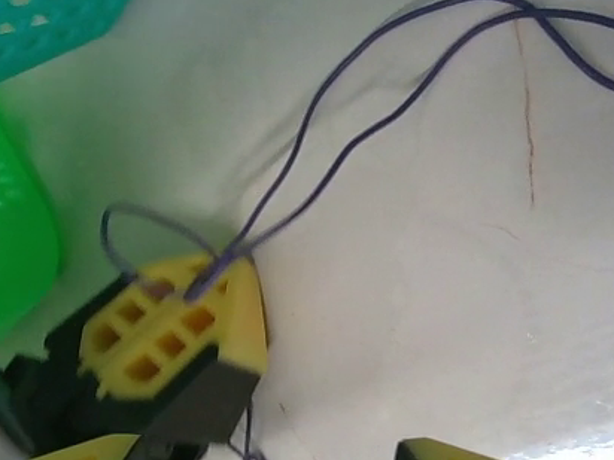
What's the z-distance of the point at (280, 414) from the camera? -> Looks like 22.3 cm.
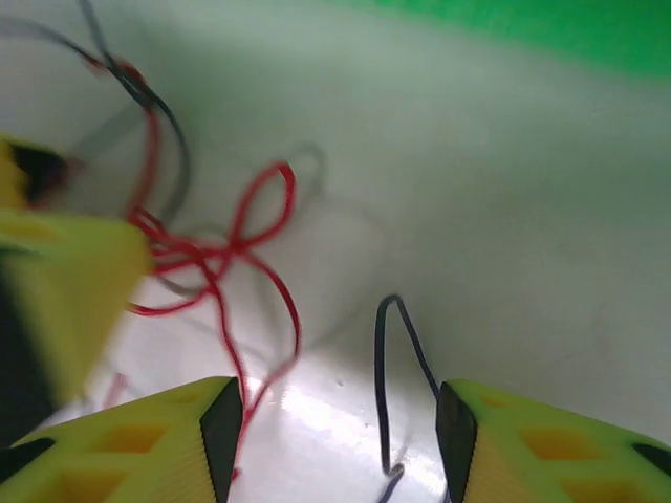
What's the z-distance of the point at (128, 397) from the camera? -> Looks like 15.2 cm.
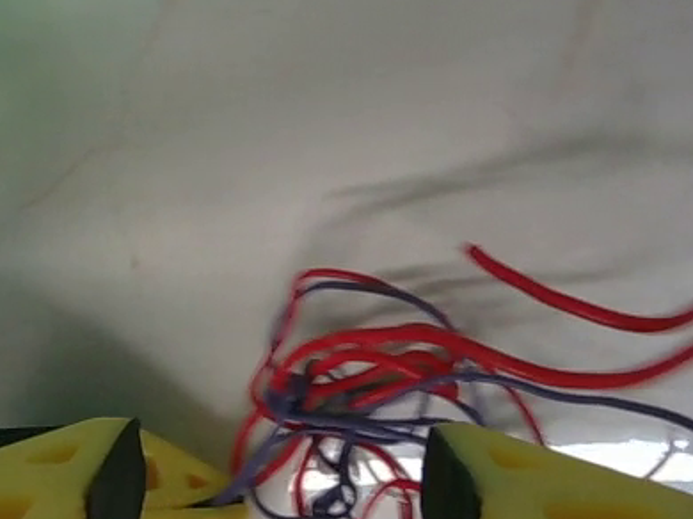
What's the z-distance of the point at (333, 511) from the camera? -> Looks like 19.6 cm.
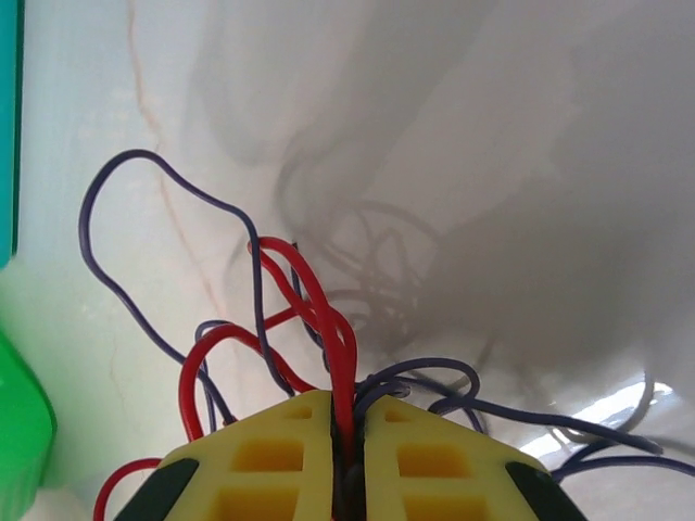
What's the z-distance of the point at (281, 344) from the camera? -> Looks like 13.3 cm.
